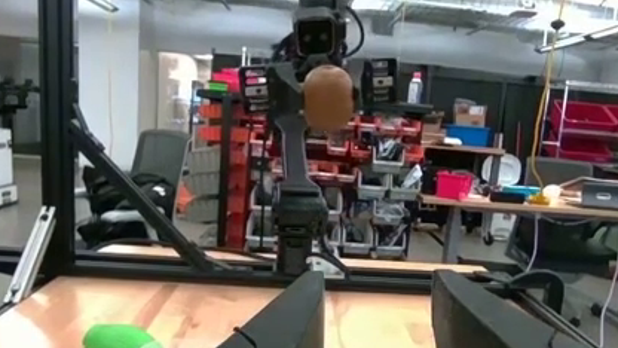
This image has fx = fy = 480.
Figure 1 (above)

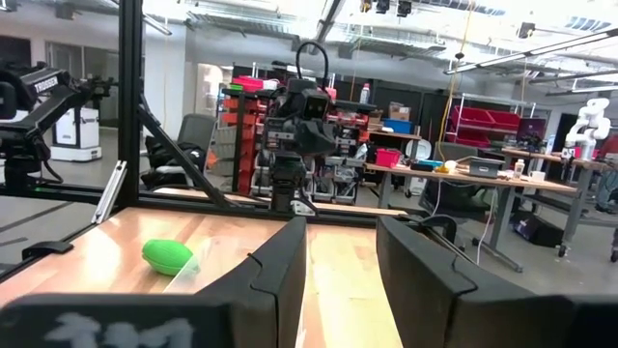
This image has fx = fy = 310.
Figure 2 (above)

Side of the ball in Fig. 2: left.
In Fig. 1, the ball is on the left.
